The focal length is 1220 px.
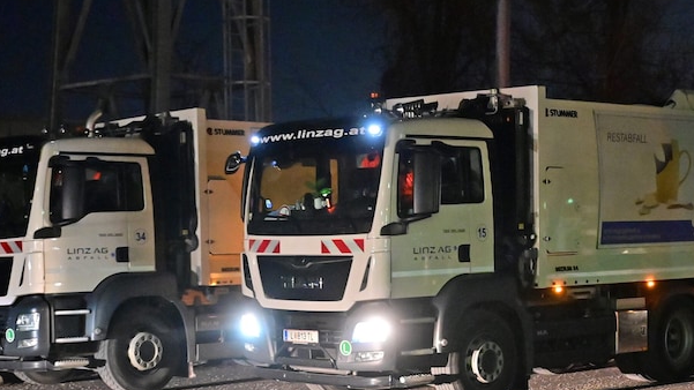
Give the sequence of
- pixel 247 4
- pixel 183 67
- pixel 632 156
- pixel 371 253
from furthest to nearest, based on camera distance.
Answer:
1. pixel 183 67
2. pixel 247 4
3. pixel 632 156
4. pixel 371 253

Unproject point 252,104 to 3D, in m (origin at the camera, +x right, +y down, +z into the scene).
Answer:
(-1.90, -1.82, 24.53)

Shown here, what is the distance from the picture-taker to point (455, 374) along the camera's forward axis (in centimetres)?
1144

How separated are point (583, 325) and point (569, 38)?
53.7ft

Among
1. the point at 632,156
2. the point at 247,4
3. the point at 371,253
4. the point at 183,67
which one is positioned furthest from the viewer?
the point at 183,67

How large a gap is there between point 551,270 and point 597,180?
1.19 metres

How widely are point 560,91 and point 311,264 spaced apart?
17.5 meters

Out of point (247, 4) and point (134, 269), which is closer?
point (134, 269)

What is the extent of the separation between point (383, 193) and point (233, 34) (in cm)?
1402

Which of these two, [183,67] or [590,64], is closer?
[590,64]

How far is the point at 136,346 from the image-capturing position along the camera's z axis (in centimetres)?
1357

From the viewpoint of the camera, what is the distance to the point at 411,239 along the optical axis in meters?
11.3

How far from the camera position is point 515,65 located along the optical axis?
28.5m

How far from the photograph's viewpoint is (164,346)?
13.9 metres

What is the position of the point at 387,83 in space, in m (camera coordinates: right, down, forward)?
(0.94, -2.59, 28.35)

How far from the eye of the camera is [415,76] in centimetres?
2826

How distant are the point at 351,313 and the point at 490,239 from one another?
1.62m

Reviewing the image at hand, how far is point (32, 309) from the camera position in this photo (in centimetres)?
1292

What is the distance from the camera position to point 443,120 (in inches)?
459

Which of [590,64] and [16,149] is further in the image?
[590,64]

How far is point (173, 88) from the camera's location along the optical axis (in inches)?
1331

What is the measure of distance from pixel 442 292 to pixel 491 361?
0.90 m

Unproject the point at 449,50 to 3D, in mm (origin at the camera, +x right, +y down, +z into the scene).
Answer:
(2349, -3313, 27844)
